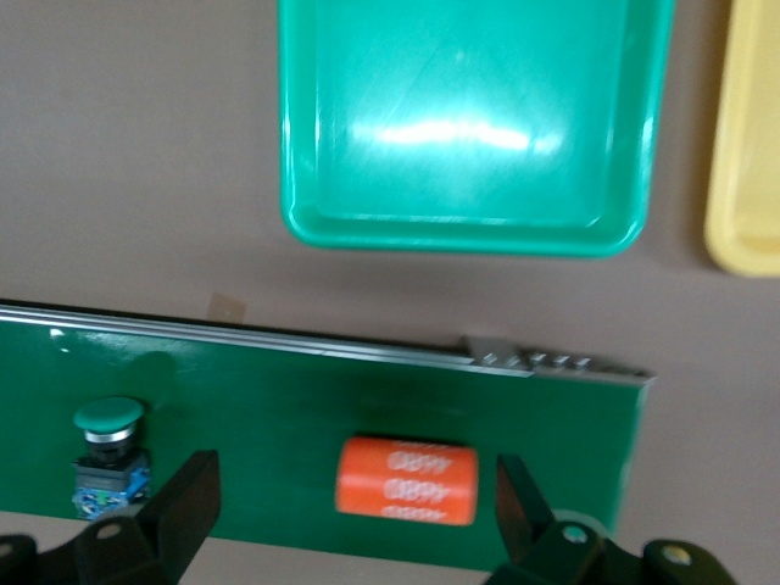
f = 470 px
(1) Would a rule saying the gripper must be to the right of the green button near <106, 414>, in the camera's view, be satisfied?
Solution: yes
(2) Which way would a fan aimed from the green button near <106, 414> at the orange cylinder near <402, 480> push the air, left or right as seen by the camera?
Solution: right
